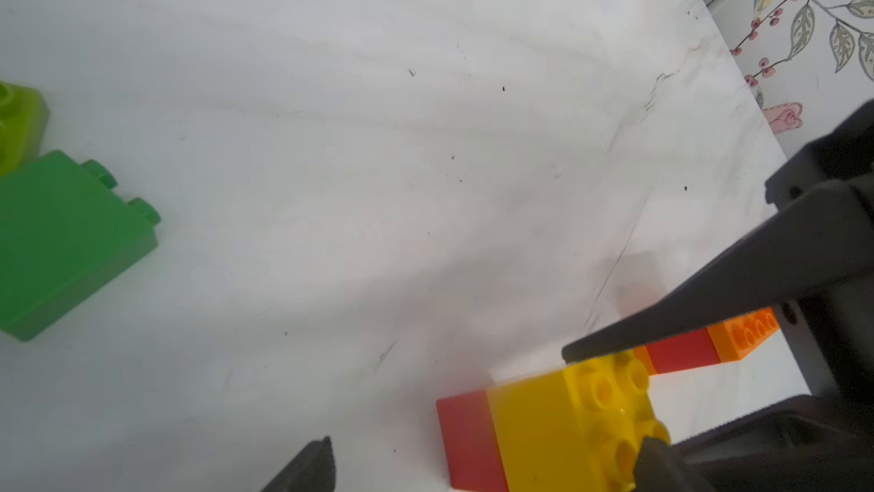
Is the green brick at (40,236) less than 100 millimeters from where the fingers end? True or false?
false
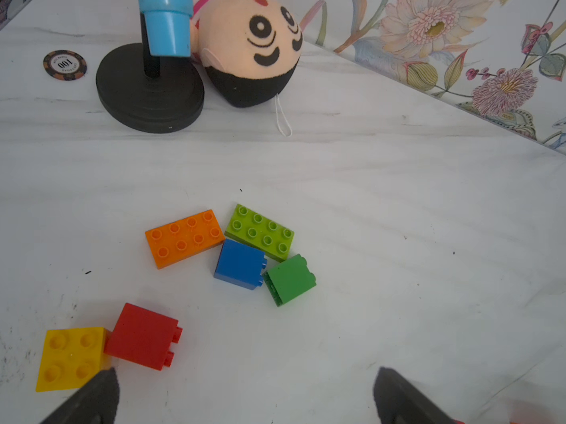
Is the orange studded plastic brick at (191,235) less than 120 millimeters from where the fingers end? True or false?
false
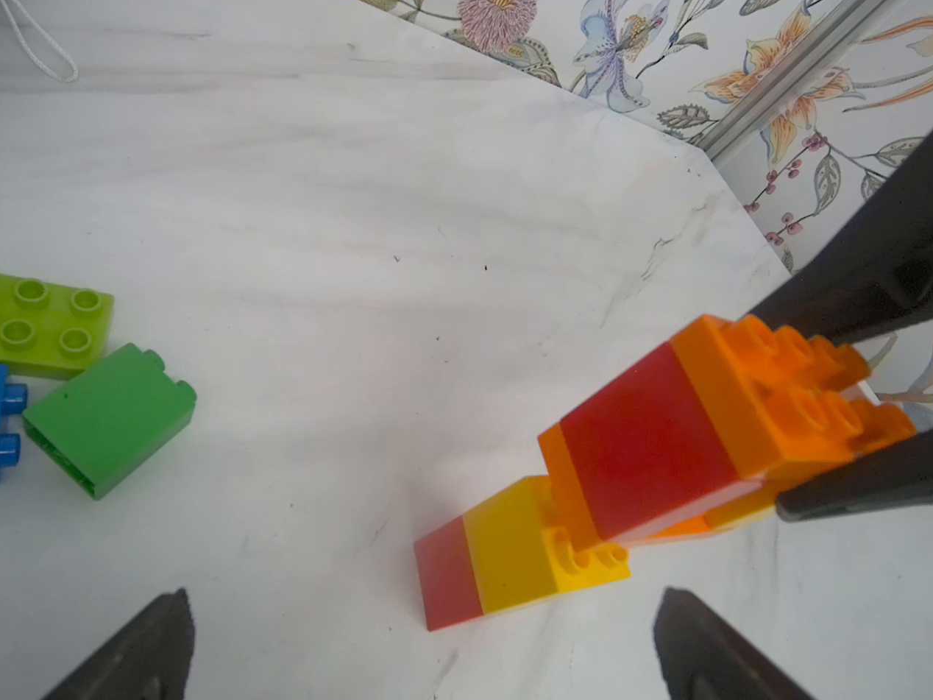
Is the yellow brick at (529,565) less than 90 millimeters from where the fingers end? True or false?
true
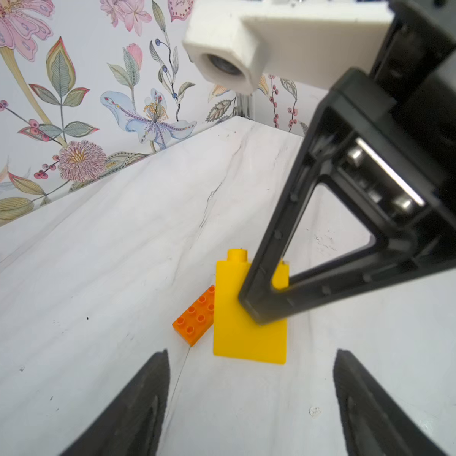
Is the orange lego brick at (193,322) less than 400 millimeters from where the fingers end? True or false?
true
